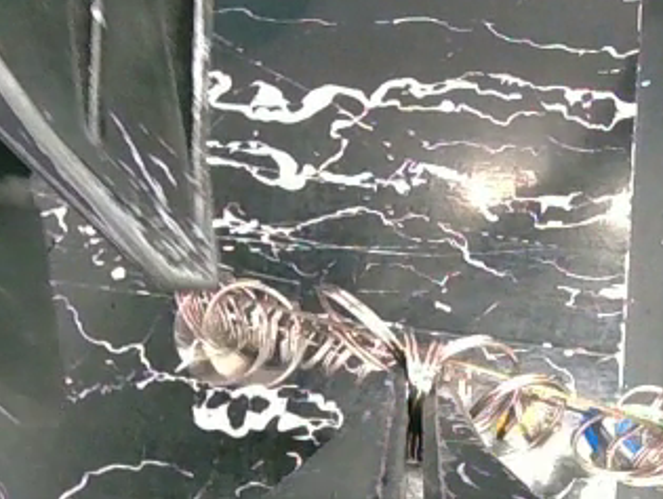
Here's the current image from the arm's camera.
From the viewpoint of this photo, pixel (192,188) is 17.7 centimetres away.
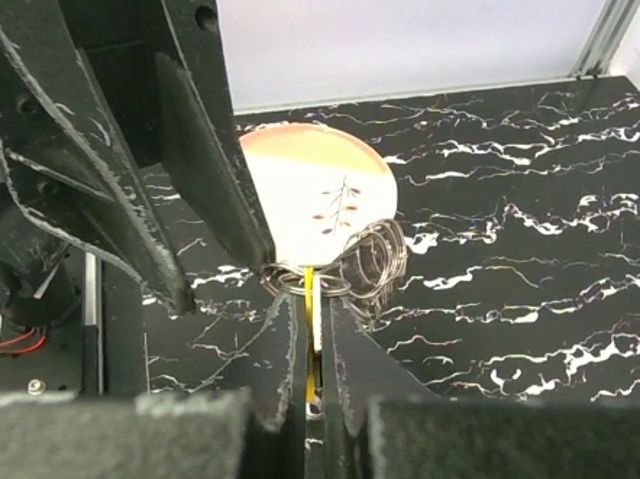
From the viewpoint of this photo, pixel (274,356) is 9.8 centimetres away.
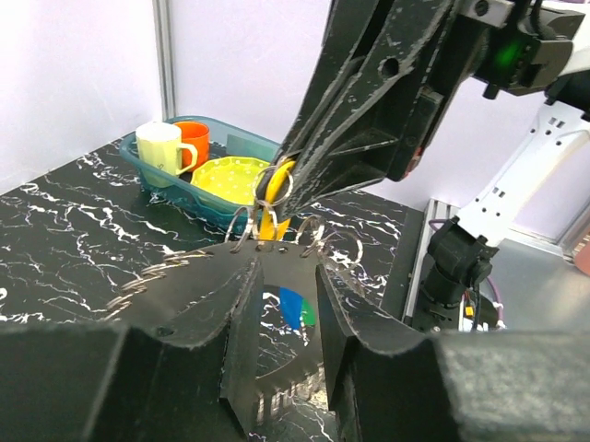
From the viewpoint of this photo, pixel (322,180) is 17.3 centimetres away.
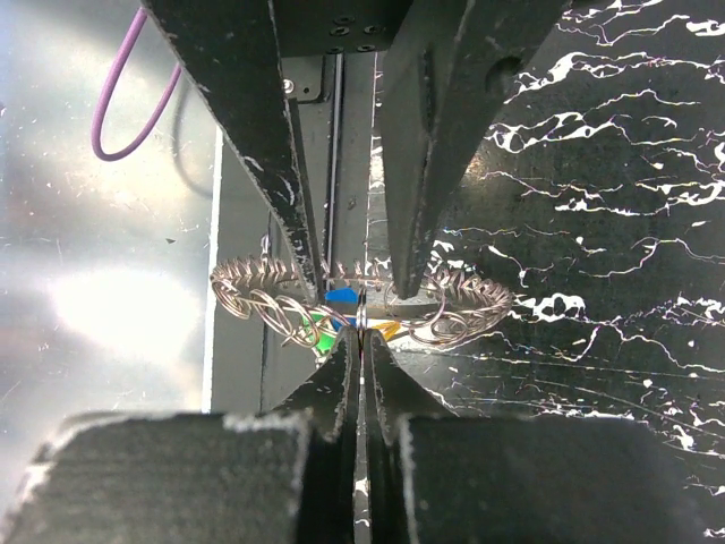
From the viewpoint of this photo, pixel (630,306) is 38.5 centimetres away.
